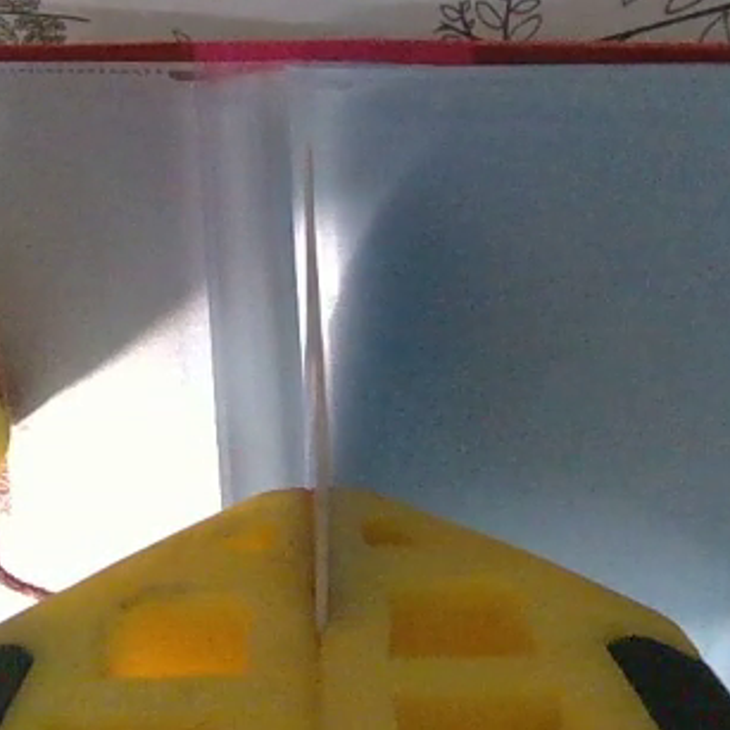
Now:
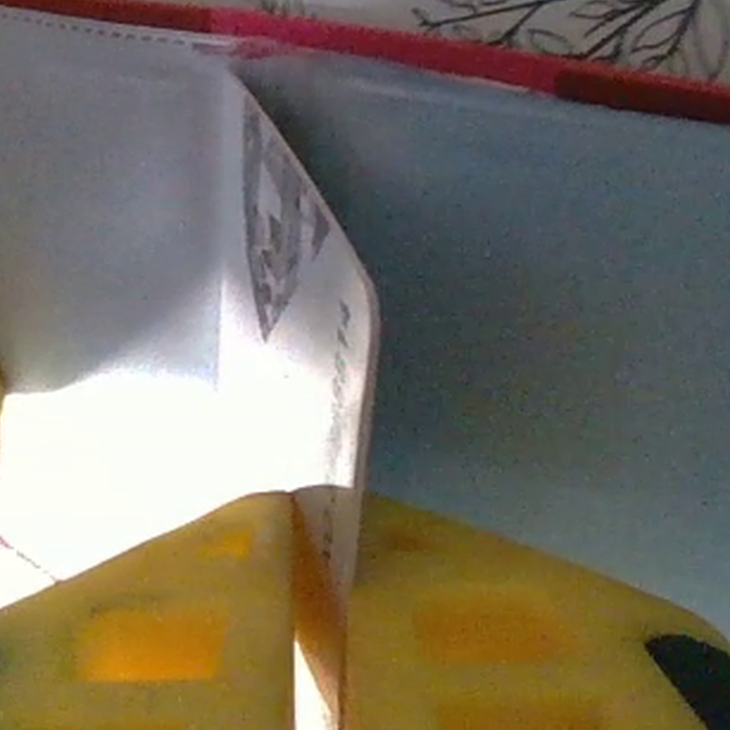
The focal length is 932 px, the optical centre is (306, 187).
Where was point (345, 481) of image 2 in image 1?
moved
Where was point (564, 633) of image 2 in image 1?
on the gripper
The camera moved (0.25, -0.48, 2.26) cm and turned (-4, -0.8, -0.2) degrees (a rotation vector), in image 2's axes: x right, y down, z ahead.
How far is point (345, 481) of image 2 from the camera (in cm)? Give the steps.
Match in image 1: it moved, so can't triangulate
Estimated depth ~ 8.2 cm
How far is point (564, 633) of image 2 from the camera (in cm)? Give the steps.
Match in image 1: it moves with the camera, so can't triangulate
Estimated depth ~ 6.6 cm
